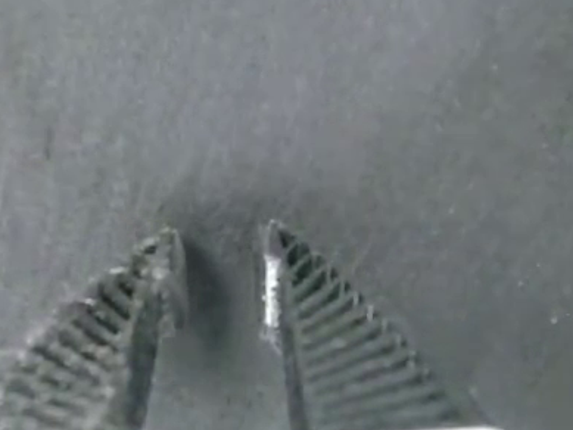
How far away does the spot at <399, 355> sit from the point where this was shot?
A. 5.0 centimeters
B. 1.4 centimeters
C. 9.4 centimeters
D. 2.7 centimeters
C

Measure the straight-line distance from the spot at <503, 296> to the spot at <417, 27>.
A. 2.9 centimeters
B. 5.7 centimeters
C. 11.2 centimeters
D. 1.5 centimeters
B

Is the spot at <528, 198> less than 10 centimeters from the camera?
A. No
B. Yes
A

